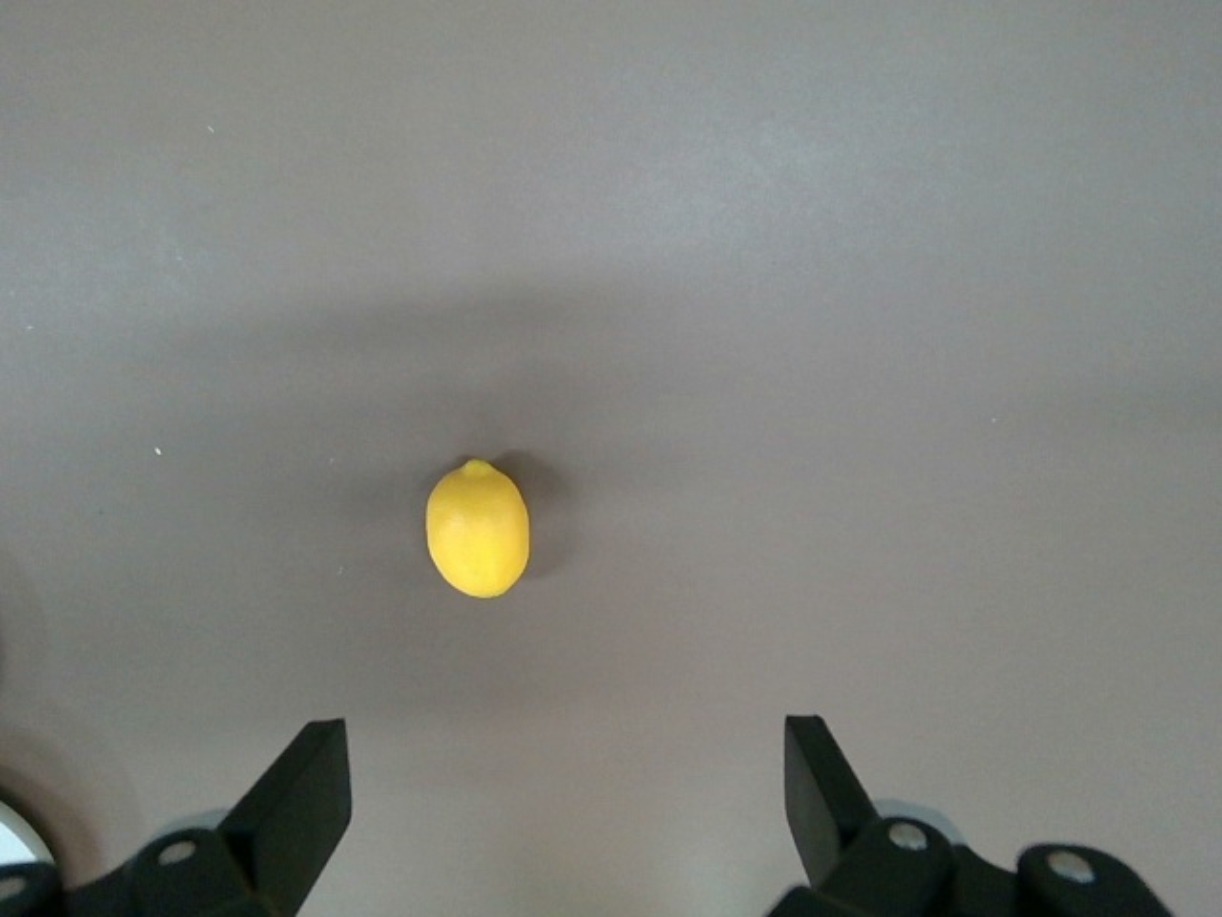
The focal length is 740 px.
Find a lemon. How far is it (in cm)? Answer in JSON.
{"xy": [478, 524], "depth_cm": 45.2}
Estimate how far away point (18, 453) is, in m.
0.509
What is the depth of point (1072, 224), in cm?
45.6
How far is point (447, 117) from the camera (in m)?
0.445
